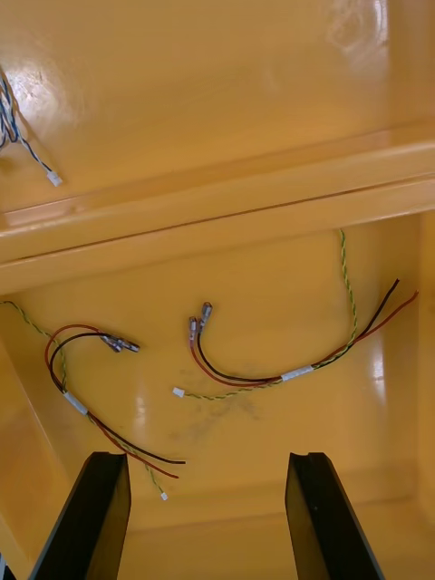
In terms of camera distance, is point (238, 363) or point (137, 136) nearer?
point (137, 136)

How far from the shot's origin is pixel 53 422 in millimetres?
286

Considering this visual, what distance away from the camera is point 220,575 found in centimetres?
28.7

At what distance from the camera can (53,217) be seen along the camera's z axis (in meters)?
0.169

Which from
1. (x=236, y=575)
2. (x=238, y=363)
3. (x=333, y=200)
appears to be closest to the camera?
(x=333, y=200)

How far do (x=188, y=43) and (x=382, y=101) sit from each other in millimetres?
114

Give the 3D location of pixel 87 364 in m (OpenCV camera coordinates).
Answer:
(-0.091, 0.056, 0.265)

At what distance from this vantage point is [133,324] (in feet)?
0.828

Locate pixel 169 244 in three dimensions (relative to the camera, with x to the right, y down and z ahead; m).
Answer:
(-0.019, -0.021, 0.167)

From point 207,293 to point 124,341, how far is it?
68 millimetres

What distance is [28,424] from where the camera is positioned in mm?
279

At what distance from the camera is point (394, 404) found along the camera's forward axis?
27.8 cm

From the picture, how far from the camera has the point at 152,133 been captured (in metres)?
0.207

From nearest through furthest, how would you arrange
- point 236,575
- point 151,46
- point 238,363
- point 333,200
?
point 333,200
point 151,46
point 238,363
point 236,575

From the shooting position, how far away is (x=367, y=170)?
0.155 metres

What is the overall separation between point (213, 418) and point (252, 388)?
4.1cm

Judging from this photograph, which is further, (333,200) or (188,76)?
(188,76)

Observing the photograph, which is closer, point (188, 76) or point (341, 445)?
point (188, 76)

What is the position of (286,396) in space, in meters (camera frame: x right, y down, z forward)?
(0.059, 0.082, 0.275)

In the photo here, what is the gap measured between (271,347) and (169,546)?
0.695ft

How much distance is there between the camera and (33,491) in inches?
10.68

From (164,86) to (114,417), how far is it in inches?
9.29

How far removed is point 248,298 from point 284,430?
0.120m
